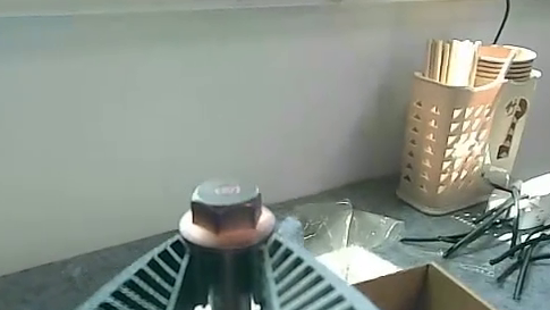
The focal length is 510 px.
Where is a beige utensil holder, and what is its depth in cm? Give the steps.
Pixel: (450, 117)
Edge pixels: (441, 214), (454, 86)
Span in the image = √((454 - 441)² + (214 - 86)²) = 129 px
True span ≈ 15.6 cm
Depth = focal length · true span / span in the image = 510 · 15.6 / 129 = 61.7 cm
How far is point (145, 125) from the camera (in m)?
0.511
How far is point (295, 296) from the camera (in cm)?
10.3
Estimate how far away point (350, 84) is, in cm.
62.4
